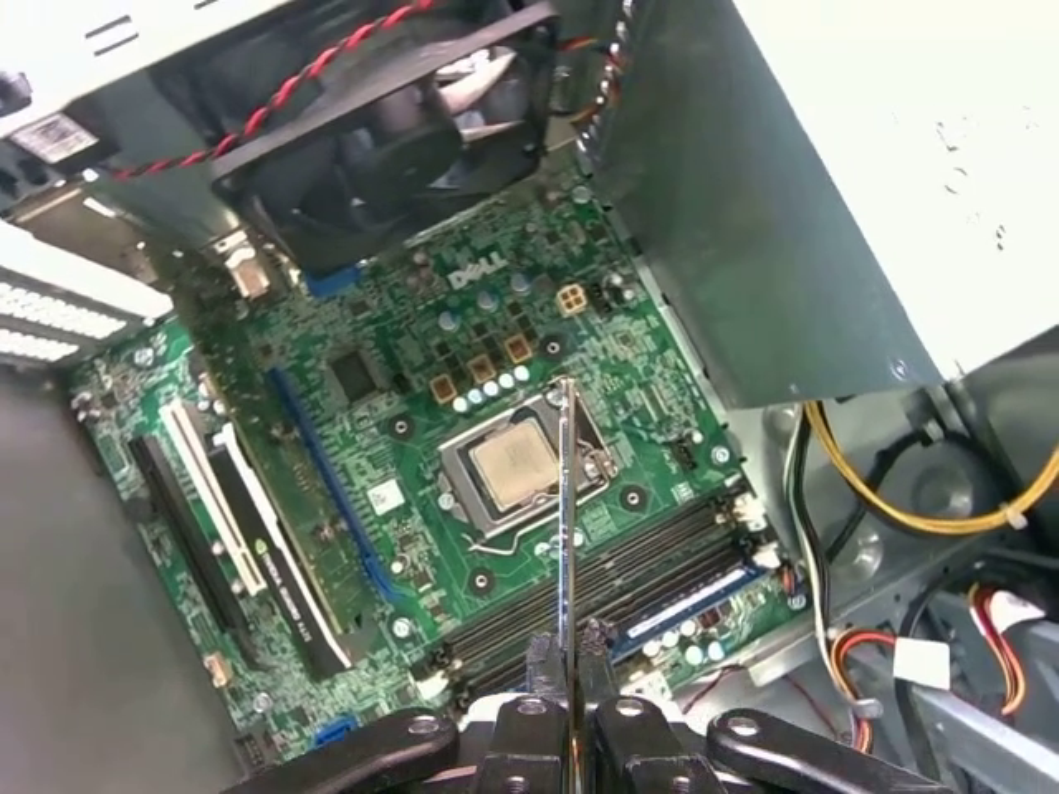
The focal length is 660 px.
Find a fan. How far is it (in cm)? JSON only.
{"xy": [427, 119], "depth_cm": 17.9}
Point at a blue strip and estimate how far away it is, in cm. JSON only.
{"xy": [277, 376], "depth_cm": 27.7}
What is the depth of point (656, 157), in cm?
23.9
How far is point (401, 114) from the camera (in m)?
0.17
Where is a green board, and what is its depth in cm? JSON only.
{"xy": [472, 290], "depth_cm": 29.1}
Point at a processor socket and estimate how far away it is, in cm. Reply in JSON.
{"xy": [502, 463], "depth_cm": 28.1}
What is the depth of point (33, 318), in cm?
22.9
